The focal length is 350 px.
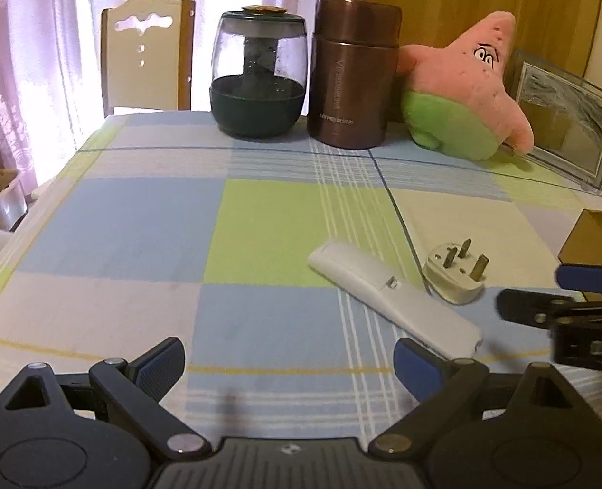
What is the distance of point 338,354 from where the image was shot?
8.65 inches

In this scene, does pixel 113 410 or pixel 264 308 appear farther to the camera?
pixel 264 308

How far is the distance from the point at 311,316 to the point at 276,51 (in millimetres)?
329

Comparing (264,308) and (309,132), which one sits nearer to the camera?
(264,308)

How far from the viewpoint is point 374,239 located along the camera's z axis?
314mm

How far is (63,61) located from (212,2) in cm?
64.7

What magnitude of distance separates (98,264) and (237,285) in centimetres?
11.7

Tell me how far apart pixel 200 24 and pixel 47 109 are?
77.3cm

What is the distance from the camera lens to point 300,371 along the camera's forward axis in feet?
0.681

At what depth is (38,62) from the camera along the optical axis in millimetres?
1030

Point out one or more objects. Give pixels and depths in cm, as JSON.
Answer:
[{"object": "plug", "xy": [456, 275], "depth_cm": 25.6}, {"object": "bar", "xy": [392, 302], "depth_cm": 24.3}, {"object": "chair", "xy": [148, 54], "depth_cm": 93.5}]

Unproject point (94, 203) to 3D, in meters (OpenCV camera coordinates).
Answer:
(-0.207, -0.042, 0.312)

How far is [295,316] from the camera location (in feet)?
0.787

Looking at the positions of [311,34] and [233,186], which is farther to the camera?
[311,34]

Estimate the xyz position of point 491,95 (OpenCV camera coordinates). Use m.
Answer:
(0.250, -0.196, 0.386)

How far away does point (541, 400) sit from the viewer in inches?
2.90

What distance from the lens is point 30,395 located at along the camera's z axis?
0.068 metres

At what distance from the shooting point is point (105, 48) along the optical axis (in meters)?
0.953
